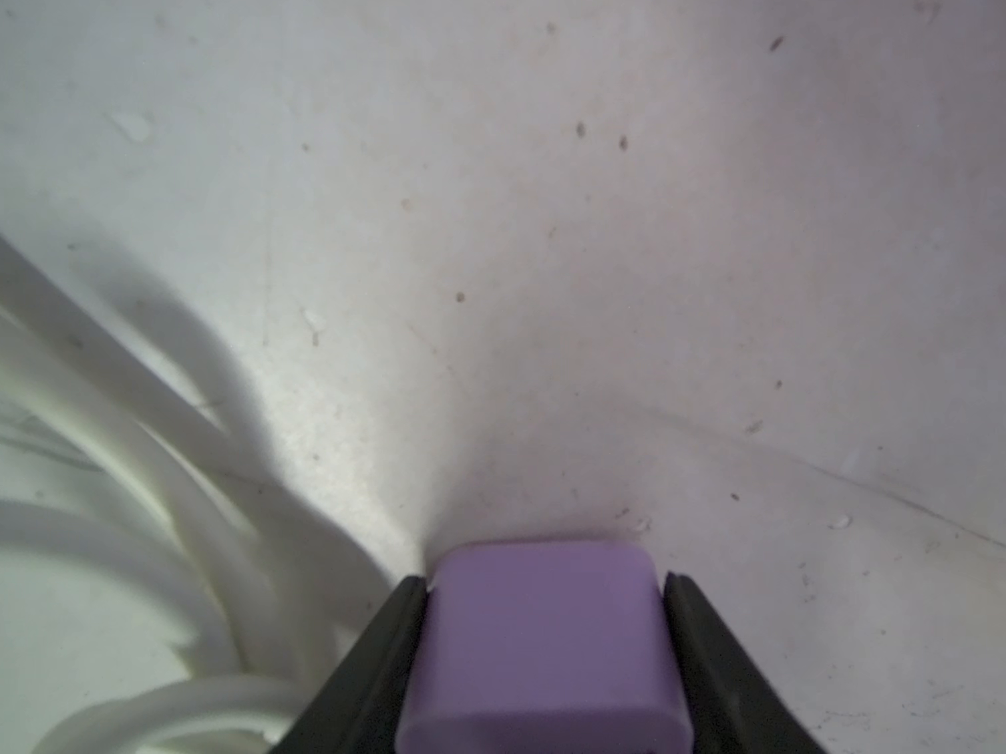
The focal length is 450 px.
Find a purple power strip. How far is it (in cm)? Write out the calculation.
Location: (544, 666)
Edges: (418, 647), (671, 647)
Size in the image = 671 − 418 = 253 px
Real size ≈ 4.5 cm
Depth = focal length × real size / size in the image = 450 × 4.5 / 253 = 8.0 cm
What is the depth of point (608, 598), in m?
0.085
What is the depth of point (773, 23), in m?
0.069
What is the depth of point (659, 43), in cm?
6.8
